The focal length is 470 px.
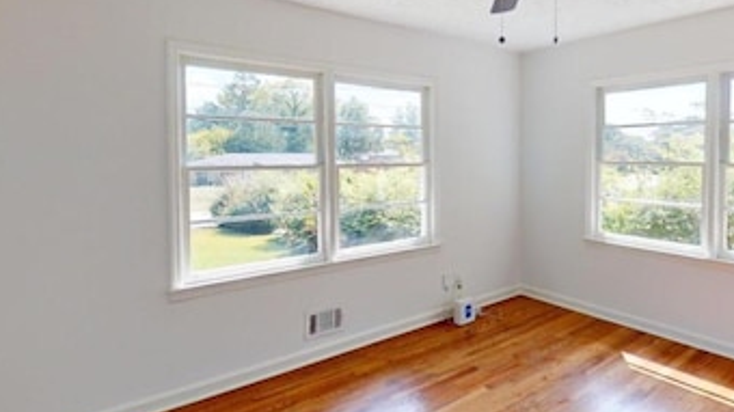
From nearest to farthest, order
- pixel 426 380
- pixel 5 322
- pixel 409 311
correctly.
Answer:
pixel 5 322 < pixel 426 380 < pixel 409 311

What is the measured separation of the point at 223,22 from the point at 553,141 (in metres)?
2.91

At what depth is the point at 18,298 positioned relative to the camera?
2.53 m

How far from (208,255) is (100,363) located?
723mm

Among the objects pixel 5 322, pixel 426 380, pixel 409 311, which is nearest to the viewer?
pixel 5 322

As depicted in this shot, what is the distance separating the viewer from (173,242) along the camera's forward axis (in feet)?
9.40

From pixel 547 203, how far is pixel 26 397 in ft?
12.4

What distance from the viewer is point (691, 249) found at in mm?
3225

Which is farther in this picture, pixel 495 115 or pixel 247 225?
pixel 495 115

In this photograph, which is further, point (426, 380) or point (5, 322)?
point (426, 380)

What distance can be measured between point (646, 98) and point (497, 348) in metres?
2.30

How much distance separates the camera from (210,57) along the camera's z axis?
9.53ft

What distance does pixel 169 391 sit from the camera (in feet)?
9.60

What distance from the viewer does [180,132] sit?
2.86m

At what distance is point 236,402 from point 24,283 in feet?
4.01

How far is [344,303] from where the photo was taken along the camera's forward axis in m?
3.52

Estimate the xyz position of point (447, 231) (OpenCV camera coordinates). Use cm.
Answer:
(74, 21, 402)

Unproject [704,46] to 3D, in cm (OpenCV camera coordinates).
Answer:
(243, -114, 293)

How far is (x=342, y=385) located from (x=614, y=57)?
3213mm

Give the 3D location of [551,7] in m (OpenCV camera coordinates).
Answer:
(1.28, -1.36, 2.94)

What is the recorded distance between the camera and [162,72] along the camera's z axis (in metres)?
2.74

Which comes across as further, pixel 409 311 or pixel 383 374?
pixel 409 311

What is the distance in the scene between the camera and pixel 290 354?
10.8ft
